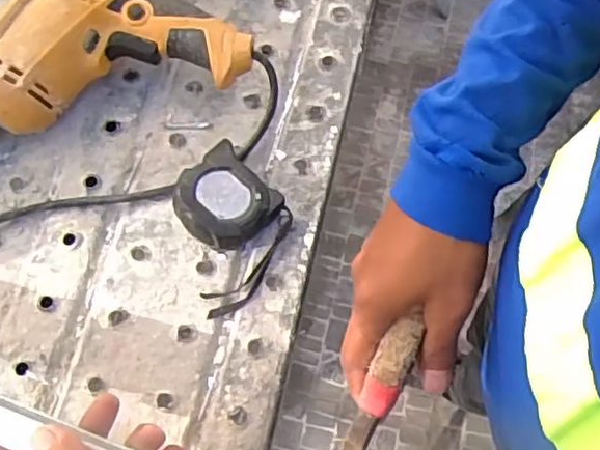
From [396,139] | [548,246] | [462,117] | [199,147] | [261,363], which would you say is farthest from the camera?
[396,139]

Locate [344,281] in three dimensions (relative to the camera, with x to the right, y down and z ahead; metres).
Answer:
(0.095, 0.122, 1.453)

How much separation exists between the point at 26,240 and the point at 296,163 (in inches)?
8.41

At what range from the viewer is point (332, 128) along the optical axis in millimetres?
552

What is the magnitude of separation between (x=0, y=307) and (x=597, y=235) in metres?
0.417

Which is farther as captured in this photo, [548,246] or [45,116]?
[45,116]

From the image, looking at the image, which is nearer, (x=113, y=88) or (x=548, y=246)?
(x=548, y=246)

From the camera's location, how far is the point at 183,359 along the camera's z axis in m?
0.488

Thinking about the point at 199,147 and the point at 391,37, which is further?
the point at 391,37

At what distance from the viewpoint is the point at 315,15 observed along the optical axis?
1.963ft

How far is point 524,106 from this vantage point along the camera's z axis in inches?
12.98

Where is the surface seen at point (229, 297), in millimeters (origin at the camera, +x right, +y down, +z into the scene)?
(-52, 54, 503)

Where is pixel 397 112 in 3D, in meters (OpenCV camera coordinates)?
(0.230, -0.265, 1.602)

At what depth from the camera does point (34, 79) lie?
19.92 inches

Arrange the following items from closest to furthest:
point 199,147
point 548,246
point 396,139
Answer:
point 548,246 < point 199,147 < point 396,139

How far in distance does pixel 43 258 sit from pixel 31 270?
0.038 feet

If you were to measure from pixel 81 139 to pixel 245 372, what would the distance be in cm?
23.1

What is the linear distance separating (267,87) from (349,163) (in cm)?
97.7

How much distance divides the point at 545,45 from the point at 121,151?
13.54 inches

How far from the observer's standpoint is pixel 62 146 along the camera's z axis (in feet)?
1.803

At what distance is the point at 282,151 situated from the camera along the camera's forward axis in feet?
1.793

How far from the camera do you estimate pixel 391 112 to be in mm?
1603

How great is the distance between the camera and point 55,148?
1.802ft
